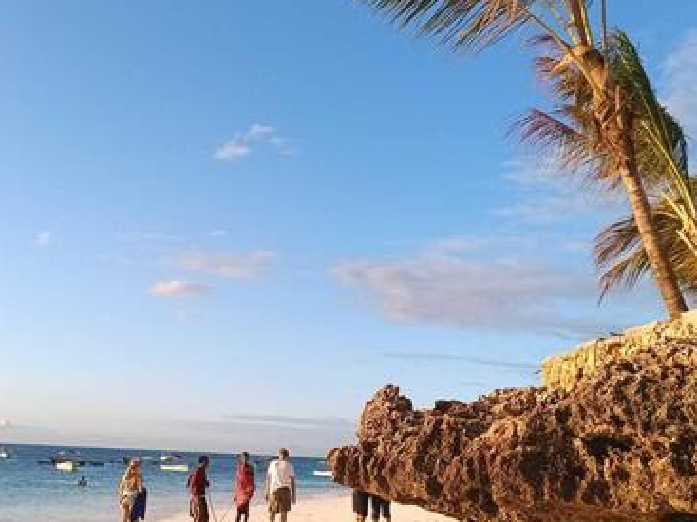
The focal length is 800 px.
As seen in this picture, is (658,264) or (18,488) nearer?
(658,264)

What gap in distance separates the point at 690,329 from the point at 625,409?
159 centimetres

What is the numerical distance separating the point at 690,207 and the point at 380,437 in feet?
20.0

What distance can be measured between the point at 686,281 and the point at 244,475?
11.3m

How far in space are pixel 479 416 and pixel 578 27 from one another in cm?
533

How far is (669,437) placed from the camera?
611cm

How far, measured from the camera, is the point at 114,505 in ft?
96.4

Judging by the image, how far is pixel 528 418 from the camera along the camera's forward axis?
693 cm

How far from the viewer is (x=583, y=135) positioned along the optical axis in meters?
13.6

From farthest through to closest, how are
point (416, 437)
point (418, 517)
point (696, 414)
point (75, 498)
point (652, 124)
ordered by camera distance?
1. point (75, 498)
2. point (418, 517)
3. point (652, 124)
4. point (416, 437)
5. point (696, 414)

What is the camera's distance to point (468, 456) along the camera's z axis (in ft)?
24.2

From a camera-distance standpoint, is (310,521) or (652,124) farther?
(310,521)

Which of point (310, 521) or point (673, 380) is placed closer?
point (673, 380)

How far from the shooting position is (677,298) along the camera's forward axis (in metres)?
10.3

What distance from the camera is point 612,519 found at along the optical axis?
698cm

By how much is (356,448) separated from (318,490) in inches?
1586

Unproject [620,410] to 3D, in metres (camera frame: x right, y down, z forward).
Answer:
(2.09, 1.16, 6.32)

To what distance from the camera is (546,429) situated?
6828 millimetres

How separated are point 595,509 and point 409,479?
1.80 metres

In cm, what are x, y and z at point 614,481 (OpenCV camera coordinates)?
(210, 175, 649)

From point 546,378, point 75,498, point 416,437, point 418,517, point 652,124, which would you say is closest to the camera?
point 416,437

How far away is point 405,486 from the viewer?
7869 millimetres

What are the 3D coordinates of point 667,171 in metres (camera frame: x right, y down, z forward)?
(5.42, -1.52, 14.08)
